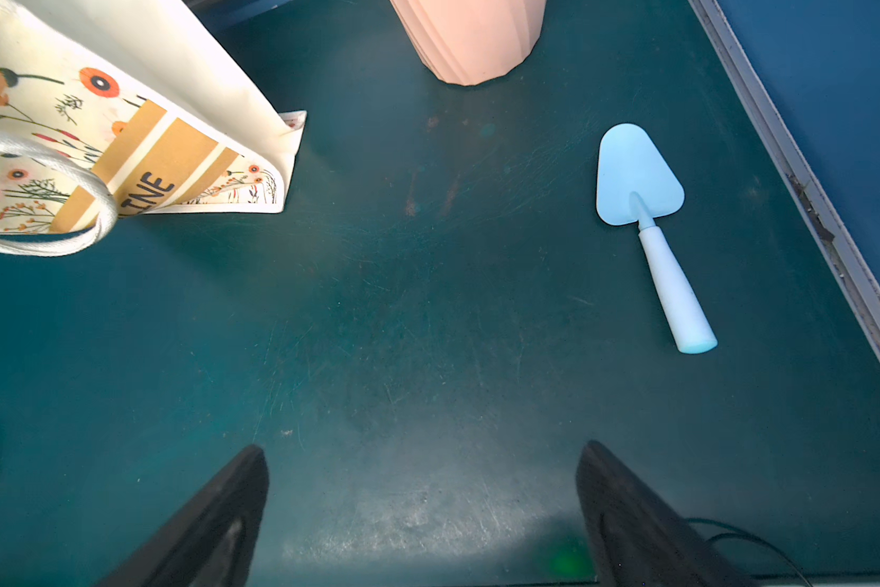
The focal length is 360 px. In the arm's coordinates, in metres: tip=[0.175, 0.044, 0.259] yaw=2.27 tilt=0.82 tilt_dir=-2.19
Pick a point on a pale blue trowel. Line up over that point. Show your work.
Pale blue trowel: pixel (641, 194)
Where the gripper would land: (488, 418)
Gap right in the picture ≈ 0.155 m
Gap up in the picture ≈ 0.187 m
Picture right, in the arm's axes = (cos(yaw), sin(yaw)) = (cos(2.27), sin(2.27)) = (-0.644, 0.765)
Picture up, in the arm's axes = (-sin(yaw), cos(yaw)) = (-0.765, -0.644)
Move = gap right · picture right + gap up · picture up = 0.155 · (-0.644, 0.765) + 0.187 · (-0.765, -0.644) = (-0.243, -0.002) m
New position = tip + move = (0.175, 0.044) + (-0.243, -0.002) = (-0.068, 0.042) m
Length of the move = √((-0.243)² + (-0.002)²) = 0.243 m
Lined up before moving (within 0.02 m)? 0.243 ≥ 0.02, so no
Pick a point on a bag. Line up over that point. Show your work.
Bag: pixel (87, 115)
Where the gripper would land: (488, 418)
Gap right in the picture ≈ -0.316 m
Gap up in the picture ≈ 0.232 m
Picture right, in the arm's axes = (cos(yaw), sin(yaw)) = (cos(2.27), sin(2.27)) = (-0.644, 0.765)
Picture up, in the arm's axes = (-sin(yaw), cos(yaw)) = (-0.765, -0.644)
Move = gap right · picture right + gap up · picture up = -0.316 · (-0.644, 0.765) + 0.232 · (-0.765, -0.644) = (0.026, -0.391) m
New position = tip + move = (0.175, 0.044) + (0.026, -0.391) = (0.201, -0.347) m
Length of the move = √(0.026² + (-0.391)²) = 0.392 m
Lined up before moving (within 0.02 m)? 0.392 ≥ 0.02, so no
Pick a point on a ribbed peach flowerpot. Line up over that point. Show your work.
Ribbed peach flowerpot: pixel (472, 11)
Where the gripper would land: (488, 418)
Gap right in the picture ≈ 0.014 m, after correcting for the viewing angle (in raw pixels, the point is left of the landing spot)
Gap up in the picture ≈ 0.332 m
Picture right, in the arm's axes = (cos(yaw), sin(yaw)) = (cos(2.27), sin(2.27)) = (-0.644, 0.765)
Picture up, in the arm's axes = (-sin(yaw), cos(yaw)) = (-0.765, -0.644)
Move = gap right · picture right + gap up · picture up = 0.014 · (-0.644, 0.765) + 0.332 · (-0.765, -0.644) = (-0.263, -0.203) m
New position = tip + move = (0.175, 0.044) + (-0.263, -0.203) = (-0.088, -0.159) m
Length of the move = √((-0.263)² + (-0.203)²) = 0.332 m
Lined up before moving (within 0.02 m)? 0.332 ≥ 0.02, so no
